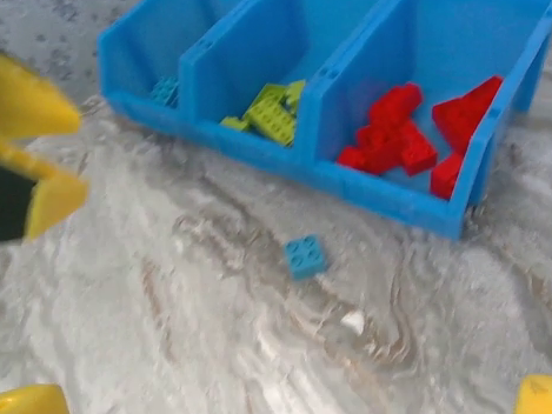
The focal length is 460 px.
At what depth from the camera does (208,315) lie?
42.4 centimetres

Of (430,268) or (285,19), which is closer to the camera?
(430,268)

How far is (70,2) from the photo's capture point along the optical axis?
2.241ft

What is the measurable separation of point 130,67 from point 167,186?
0.571 ft

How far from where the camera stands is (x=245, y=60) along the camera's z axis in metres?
0.538

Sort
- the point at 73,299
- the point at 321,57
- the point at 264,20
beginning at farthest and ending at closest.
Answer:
1. the point at 321,57
2. the point at 264,20
3. the point at 73,299

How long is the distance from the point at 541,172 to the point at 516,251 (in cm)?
9.6

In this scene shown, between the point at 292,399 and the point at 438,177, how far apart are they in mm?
234

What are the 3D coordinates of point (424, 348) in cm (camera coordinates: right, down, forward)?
(11.9, 11.4, 36.1)

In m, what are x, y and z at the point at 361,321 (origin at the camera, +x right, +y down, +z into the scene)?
(0.073, 0.098, 0.387)

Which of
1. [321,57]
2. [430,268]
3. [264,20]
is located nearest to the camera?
[430,268]

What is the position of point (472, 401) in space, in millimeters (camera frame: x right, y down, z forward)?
(146, 145, 330)

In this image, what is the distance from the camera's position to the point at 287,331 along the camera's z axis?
1.305 ft

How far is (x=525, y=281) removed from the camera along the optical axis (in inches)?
14.76

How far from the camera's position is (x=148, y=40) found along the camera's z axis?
0.606 m

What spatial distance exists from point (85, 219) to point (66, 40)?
323 millimetres

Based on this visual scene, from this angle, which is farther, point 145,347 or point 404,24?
point 404,24

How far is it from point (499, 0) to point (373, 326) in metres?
0.334

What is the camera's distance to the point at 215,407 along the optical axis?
37.1 cm

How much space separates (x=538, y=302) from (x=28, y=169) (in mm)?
372

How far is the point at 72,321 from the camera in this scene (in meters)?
0.455

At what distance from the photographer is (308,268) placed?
1.359ft
